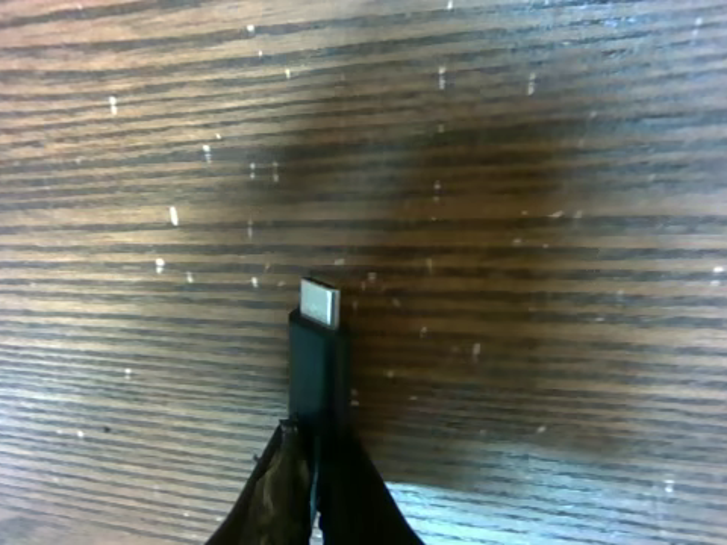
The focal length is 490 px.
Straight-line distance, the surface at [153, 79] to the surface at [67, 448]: 0.091 m.
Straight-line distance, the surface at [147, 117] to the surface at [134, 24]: 0.016 m.
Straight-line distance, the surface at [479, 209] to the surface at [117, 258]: 0.072 m.
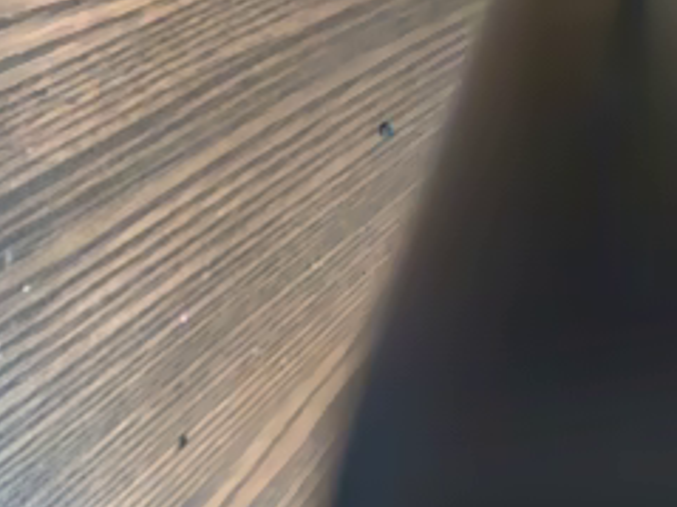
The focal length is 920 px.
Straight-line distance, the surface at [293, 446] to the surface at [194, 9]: 0.120 m.
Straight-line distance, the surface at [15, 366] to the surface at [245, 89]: 0.062 m.
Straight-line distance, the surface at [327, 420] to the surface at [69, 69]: 0.133 m.
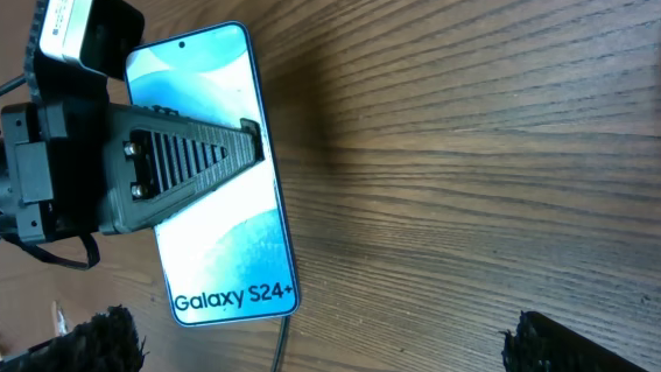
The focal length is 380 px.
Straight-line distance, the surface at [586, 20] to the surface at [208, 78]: 0.182 m.
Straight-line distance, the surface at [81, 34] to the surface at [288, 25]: 0.132 m.
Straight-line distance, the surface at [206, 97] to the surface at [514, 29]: 0.159 m.
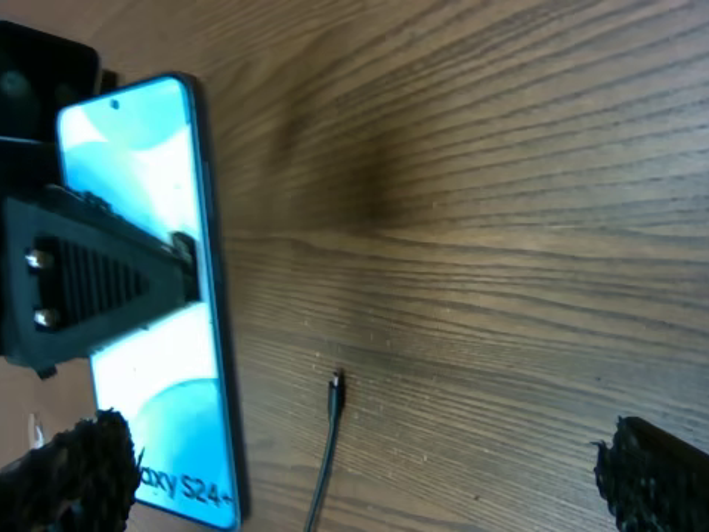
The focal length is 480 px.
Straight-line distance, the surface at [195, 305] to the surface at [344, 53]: 0.187 m.
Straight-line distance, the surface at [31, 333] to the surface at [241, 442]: 0.088 m.
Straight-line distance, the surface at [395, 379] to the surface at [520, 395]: 0.079 m.
